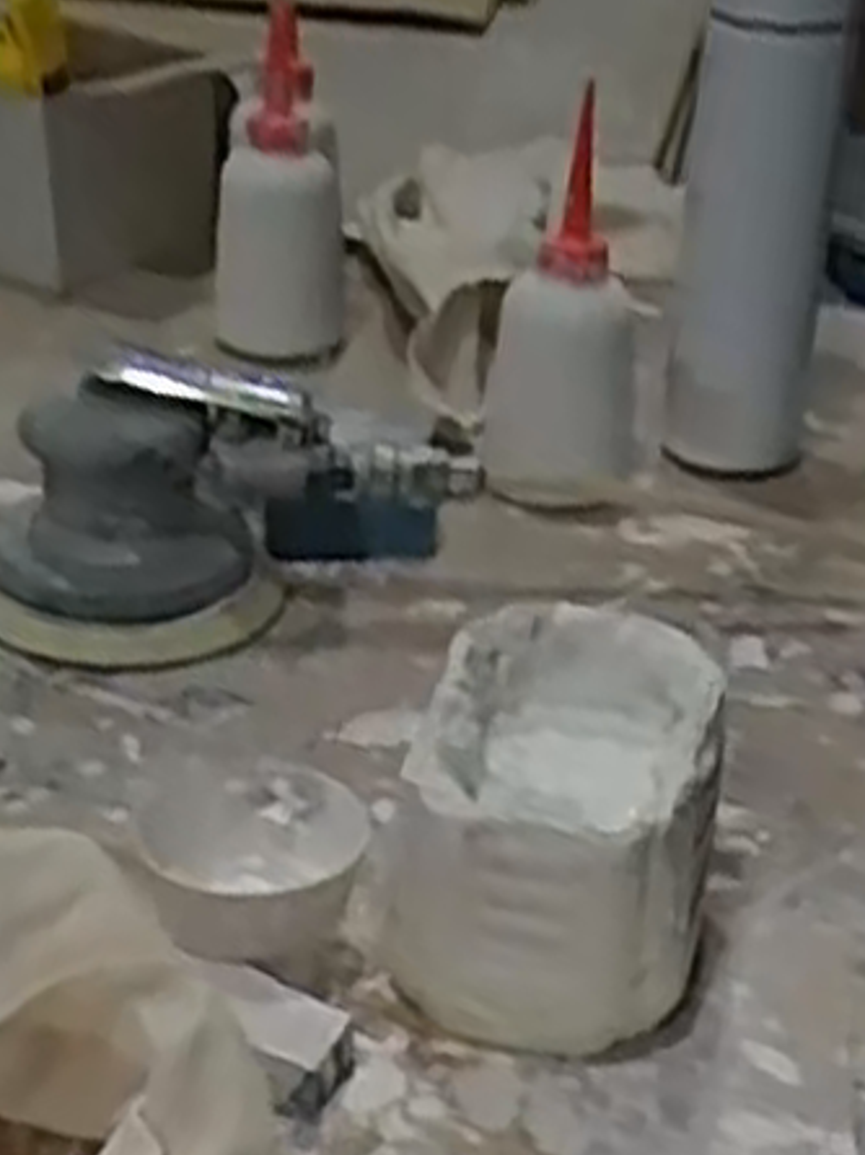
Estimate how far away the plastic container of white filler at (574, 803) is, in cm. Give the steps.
Edge pixels: (559, 602), (559, 1057)
Actual size ≈ 12.6 cm
Size in the image = 1057 - 602 = 455 px
Focal length ≈ 1930 px
Depth = focal length × actual size / size in the image = 1930 × 12.6 / 455 = 53.4 cm
